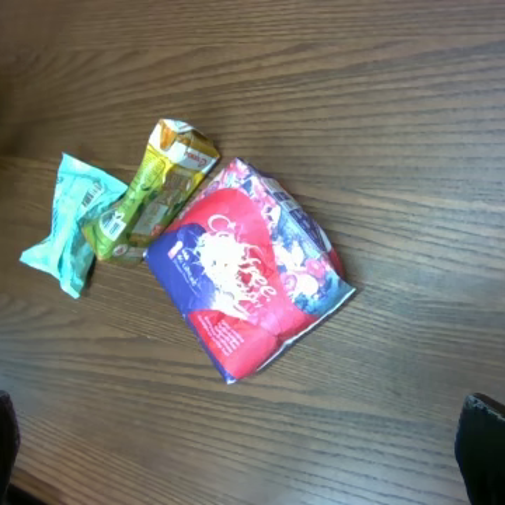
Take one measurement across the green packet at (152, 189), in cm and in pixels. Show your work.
Physical span ≈ 13.9 cm
Opposite edges: (102, 260), (195, 130)
Span in the image = √((195 − 102)² + (260 − 130)²) = 160 px
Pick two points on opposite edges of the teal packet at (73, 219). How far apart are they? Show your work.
Physical span ≈ 11.8 cm
Opposite edges: (49, 274), (96, 168)
Span in the image = √((96 − 49)² + (274 − 168)²) = 116 px
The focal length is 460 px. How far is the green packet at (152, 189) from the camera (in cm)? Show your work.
Depth = focal length × physical span ÷ span in the image = 460 × 13.9 ÷ 160 = 40.0 cm
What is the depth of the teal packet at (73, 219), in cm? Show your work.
Depth = focal length × physical span ÷ span in the image = 460 × 11.8 ÷ 116 = 46.8 cm
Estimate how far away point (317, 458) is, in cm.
36.2
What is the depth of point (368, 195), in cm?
35.7
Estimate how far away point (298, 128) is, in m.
0.386
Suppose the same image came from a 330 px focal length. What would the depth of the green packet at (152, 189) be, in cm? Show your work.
Depth = focal length × physical span ÷ span in the image = 330 × 13.9 ÷ 160 = 28.7 cm
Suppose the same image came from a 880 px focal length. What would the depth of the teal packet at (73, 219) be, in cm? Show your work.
Depth = focal length × physical span ÷ span in the image = 880 × 11.8 ÷ 116 = 89.5 cm
